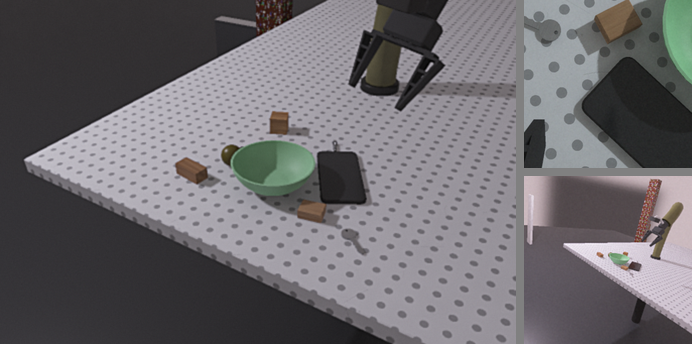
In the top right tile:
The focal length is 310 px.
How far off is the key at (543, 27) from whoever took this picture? 30.4 cm
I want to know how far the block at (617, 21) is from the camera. 30.1 cm
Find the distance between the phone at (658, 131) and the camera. 31.0 cm
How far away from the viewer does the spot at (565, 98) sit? 30.7 cm
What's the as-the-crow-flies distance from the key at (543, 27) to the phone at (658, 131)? 15.5 cm
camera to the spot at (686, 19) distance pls 32.4 cm
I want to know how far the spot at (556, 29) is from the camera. 30.6 cm
